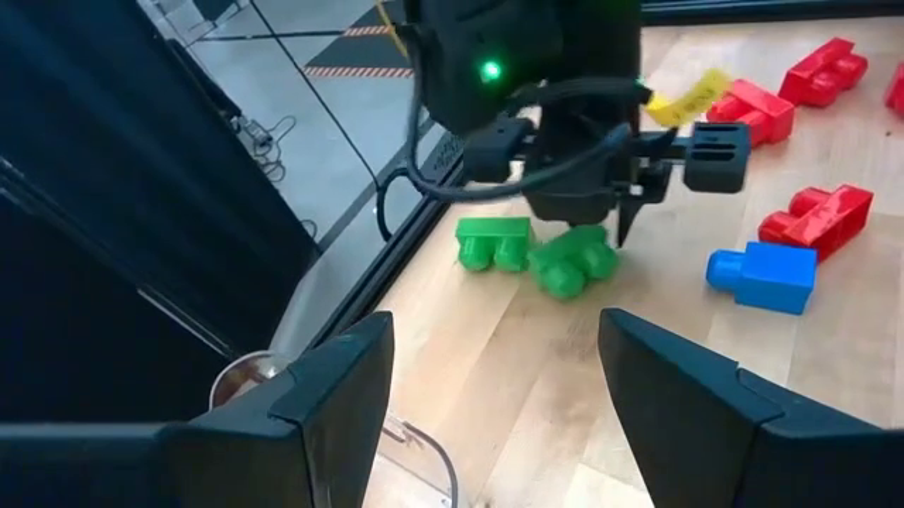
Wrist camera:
Exchanging the long red block at x=749, y=105 with the green block at x=575, y=260, does the long red block at x=749, y=105 travel toward the image's left or right side?
[A] left [B] right
Answer: [A]
If a tool sits on the right side of the blue block at x=767, y=274 in the camera's view and pushes it sideways, will the blue block at x=767, y=274 move away from the gripper?
[A] yes [B] no
Answer: [B]
Nudge the green block at x=575, y=260 a little leftward in the picture: are the blue block at x=767, y=274 and the green block at x=575, y=260 then closer together or further apart?
[A] further apart [B] closer together
Answer: [A]
If y counts upward from the bottom of the image, does max(y of the blue block at x=767, y=274, y of the long red block at x=749, y=105) equal the y of the blue block at x=767, y=274?
[A] yes [B] no
Answer: [B]
To bring the long red block at x=749, y=105 and the gripper together by moving only the long red block at x=749, y=105, which way should it go in the camera view: right or left?
[A] left [B] right
Answer: [A]
Reading the picture upward from its lower edge, which comes last, the blue block at x=767, y=274 or the long red block at x=749, y=105?
[A] the long red block [B] the blue block
Answer: [A]
